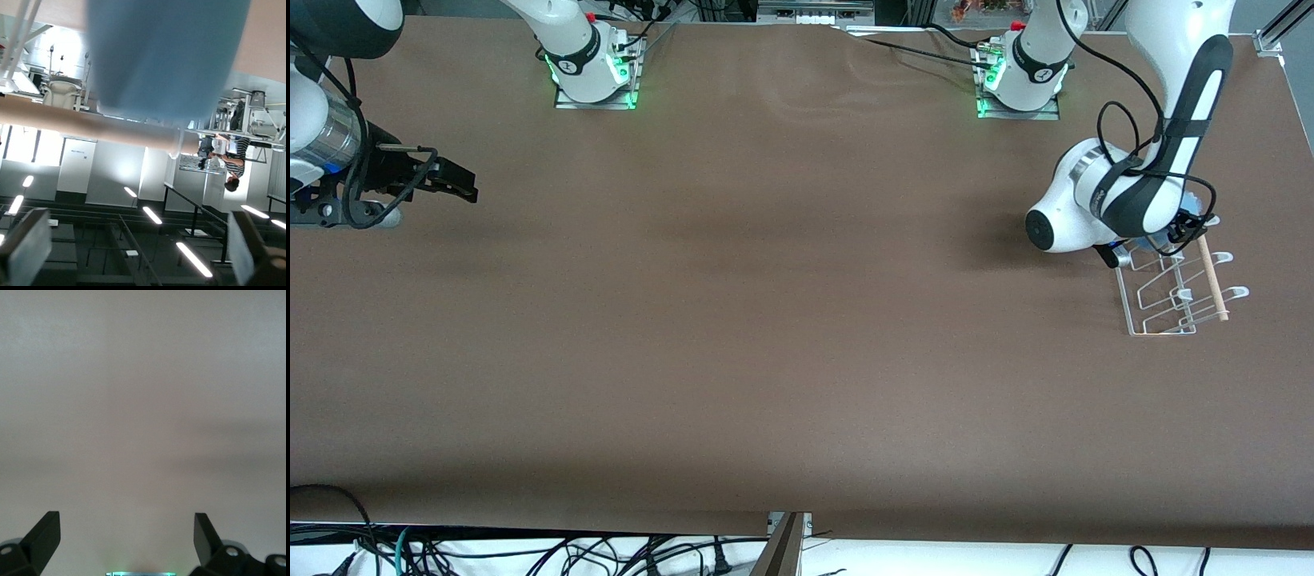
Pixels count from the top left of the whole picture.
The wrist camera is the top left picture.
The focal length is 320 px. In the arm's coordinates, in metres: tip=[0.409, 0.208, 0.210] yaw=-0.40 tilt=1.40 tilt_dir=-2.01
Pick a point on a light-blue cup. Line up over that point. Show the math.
Light-blue cup: at (166, 5)
Going straight down, the gripper lands at: (156, 121)
Error right in the image ≈ -0.002 m
Error up in the image ≈ 0.034 m
Image right, in the arm's axes = (cos(yaw), sin(yaw)) = (cos(-0.40), sin(-0.40)) = (0.921, -0.389)
Image up, in the arm's axes = (-sin(yaw), cos(yaw)) = (0.389, 0.921)
Move = error right × image right + error up × image up = -0.002 × (0.921, -0.389) + 0.034 × (0.389, 0.921) = (0.011, 0.032) m
New position = tip + move = (0.409, 0.208) + (0.011, 0.032) = (0.420, 0.240) m
Distance to move = √(0.011² + 0.032²) = 0.034 m
Already lined up (within 0.02 m)? 0.034 ≥ 0.02, so no
